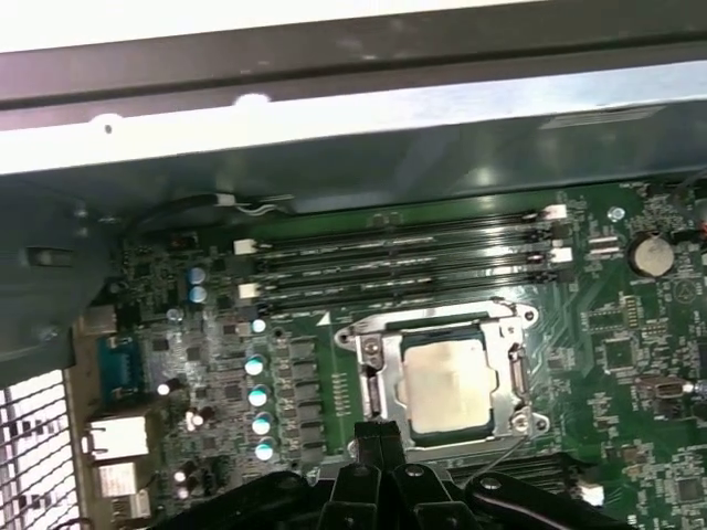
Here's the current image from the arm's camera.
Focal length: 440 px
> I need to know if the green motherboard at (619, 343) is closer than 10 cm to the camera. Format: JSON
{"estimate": false}
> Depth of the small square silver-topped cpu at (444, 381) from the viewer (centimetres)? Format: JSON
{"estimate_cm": 21.2}
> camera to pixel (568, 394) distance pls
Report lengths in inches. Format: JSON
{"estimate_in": 8.8}
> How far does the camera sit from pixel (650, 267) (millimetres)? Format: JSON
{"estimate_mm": 219}
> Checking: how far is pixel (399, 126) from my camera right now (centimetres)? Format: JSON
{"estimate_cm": 7.1}
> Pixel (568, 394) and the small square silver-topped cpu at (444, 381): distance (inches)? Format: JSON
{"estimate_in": 2.7}
